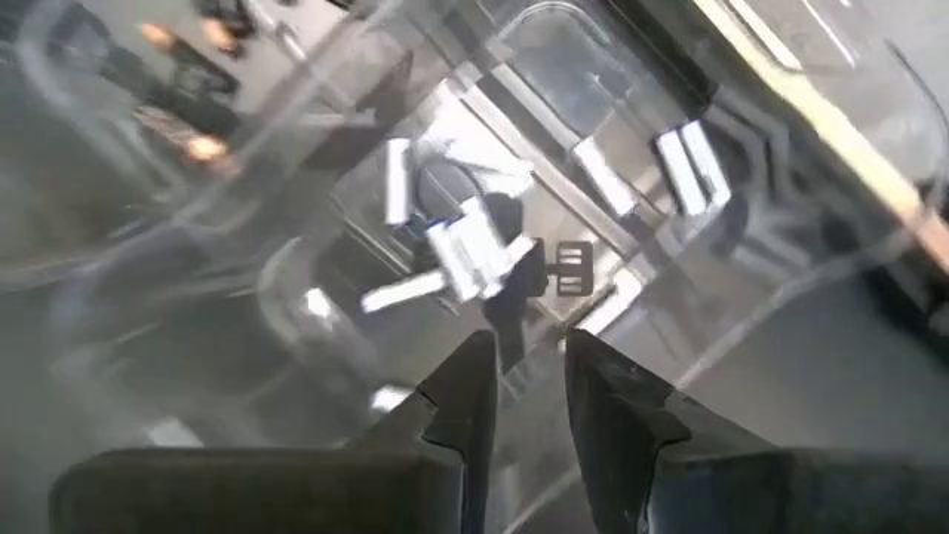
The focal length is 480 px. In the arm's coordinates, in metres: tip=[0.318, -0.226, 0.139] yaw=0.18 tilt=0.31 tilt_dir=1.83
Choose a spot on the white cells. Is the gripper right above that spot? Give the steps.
White cells: at (473, 255)
Spot straight below the gripper: (507, 291)
Gap right in the image ≈ -0.017 m
Gap up in the image ≈ 0.018 m
Image right, in the arm's axes = (cos(yaw), sin(yaw)) = (cos(0.18), sin(0.18)) = (0.984, 0.179)
Image up, in the arm's axes = (-sin(yaw), cos(yaw)) = (-0.179, 0.984)
Move = gap right × image right + gap up × image up = -0.017 × (0.984, 0.179) + 0.018 × (-0.179, 0.984) = (-0.020, 0.015) m
Target = tip + move = (0.318, -0.226) + (-0.020, 0.015) = (0.298, -0.211) m
Length of the move = √((-0.020)² + 0.015²) = 0.025 m
Lined up (within 0.02 m)? 0.025 ≥ 0.02, so no
